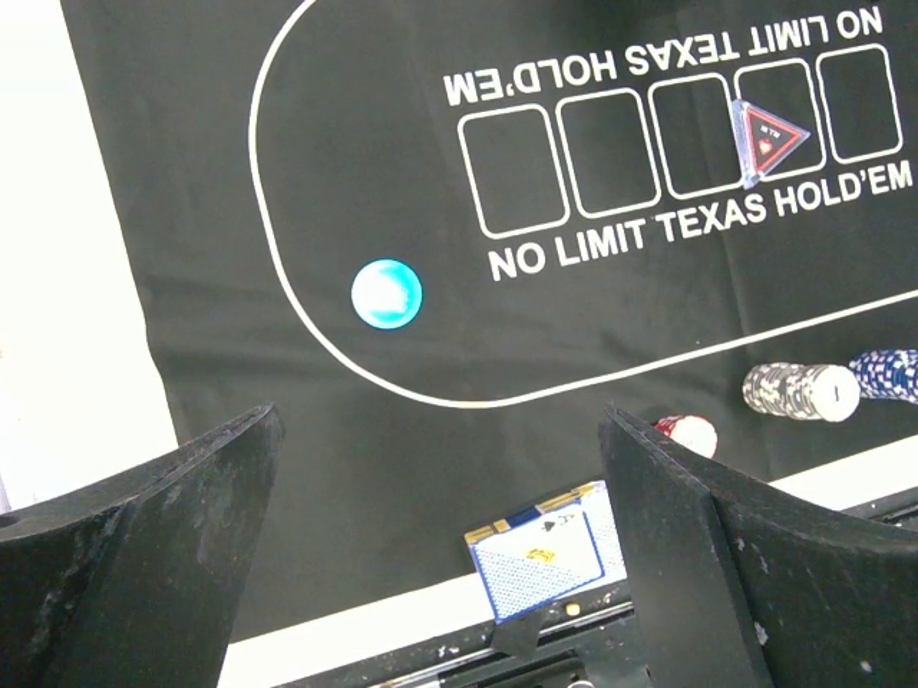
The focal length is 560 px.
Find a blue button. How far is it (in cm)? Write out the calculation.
Pixel: (387, 294)
Opposite edges: (352, 294), (422, 294)
Span in pixels = 422 - 352 = 70 px
Actual span ≈ 5.1 cm
Distance = focal length · actual span / span in pixels = 560 · 5.1 / 70 = 40.8 cm
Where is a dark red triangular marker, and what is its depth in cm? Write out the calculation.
Pixel: (766, 136)
Opposite edges: (732, 109), (779, 163)
Span in pixels = √((779 - 732)² + (163 - 109)²) = 72 px
Actual span ≈ 6.0 cm
Distance = focal length · actual span / span in pixels = 560 · 6.0 / 72 = 46.7 cm
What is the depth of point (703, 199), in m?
0.454
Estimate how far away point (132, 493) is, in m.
0.089
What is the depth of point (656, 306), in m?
0.448
